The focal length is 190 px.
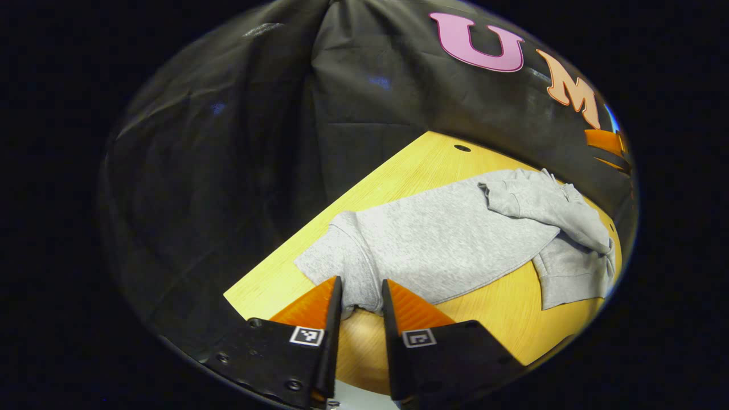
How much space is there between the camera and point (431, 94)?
447 millimetres

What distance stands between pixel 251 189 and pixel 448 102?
0.639 m

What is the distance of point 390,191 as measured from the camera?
0.258m

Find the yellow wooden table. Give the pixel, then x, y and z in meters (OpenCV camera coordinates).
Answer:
(398, 176), at (0.056, -0.061, 0.293)

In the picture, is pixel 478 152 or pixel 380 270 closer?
pixel 380 270

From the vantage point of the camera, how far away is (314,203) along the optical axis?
660 mm

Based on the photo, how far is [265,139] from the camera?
0.377 m

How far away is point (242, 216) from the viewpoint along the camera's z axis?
14.71 inches

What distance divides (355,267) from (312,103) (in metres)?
0.579

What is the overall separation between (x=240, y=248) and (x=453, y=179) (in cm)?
51.8

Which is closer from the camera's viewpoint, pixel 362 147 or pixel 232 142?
pixel 232 142

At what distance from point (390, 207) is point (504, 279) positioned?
166mm

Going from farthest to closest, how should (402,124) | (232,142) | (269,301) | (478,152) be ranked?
(402,124)
(478,152)
(232,142)
(269,301)

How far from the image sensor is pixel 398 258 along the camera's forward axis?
0.161m

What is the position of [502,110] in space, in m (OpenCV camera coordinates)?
(0.422, -0.344, 0.360)

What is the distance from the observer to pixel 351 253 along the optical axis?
0.153m

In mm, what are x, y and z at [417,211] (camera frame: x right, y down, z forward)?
(63, 3, 211)

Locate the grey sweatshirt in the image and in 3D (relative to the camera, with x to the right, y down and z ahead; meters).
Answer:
[450, 239], at (0.091, 0.037, 0.177)

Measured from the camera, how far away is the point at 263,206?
43.5cm
